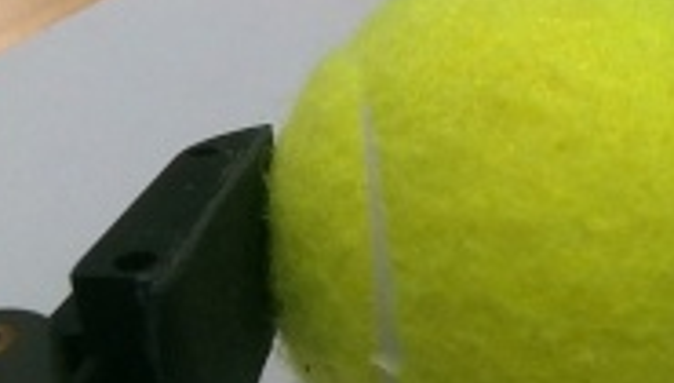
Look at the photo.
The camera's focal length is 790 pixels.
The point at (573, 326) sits 77 mm from the camera.
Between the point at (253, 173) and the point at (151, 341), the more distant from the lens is the point at (253, 173).
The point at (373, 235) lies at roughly 86 mm from the camera.
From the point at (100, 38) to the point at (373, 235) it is 299 mm.
